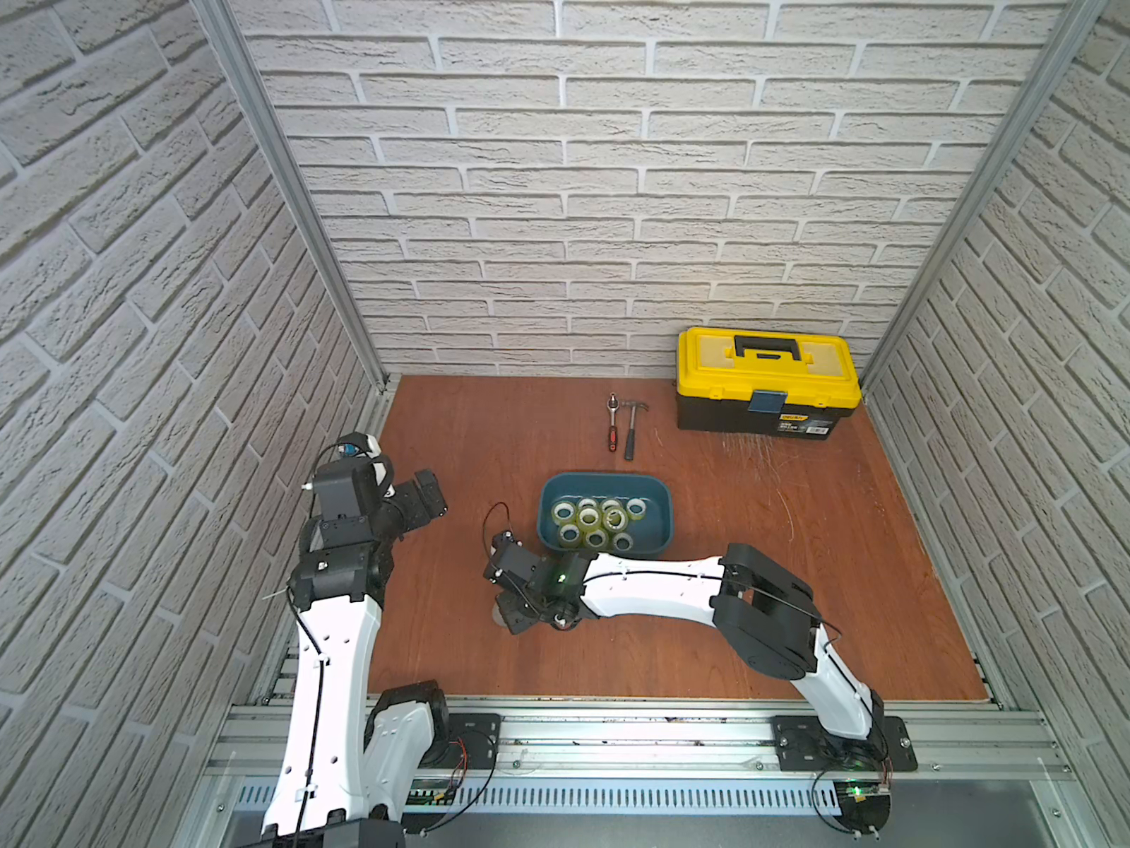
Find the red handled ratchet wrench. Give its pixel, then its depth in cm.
(613, 401), 116.7 cm
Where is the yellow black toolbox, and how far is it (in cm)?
(797, 384), 100.4 cm
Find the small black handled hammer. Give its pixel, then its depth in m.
(635, 405), 1.173 m
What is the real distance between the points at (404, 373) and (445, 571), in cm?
55.4
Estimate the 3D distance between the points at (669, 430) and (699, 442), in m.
0.072
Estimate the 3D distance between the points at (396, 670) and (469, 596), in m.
0.156
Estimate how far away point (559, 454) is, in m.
1.094
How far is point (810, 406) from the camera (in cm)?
101.2
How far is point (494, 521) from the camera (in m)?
0.998
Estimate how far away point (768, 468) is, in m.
1.075
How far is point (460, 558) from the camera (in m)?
0.941
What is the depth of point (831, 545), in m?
0.964
